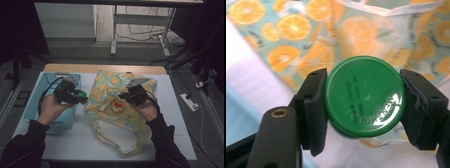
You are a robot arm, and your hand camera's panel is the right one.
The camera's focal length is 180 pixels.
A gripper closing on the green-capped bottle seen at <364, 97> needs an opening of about 3.6 cm.
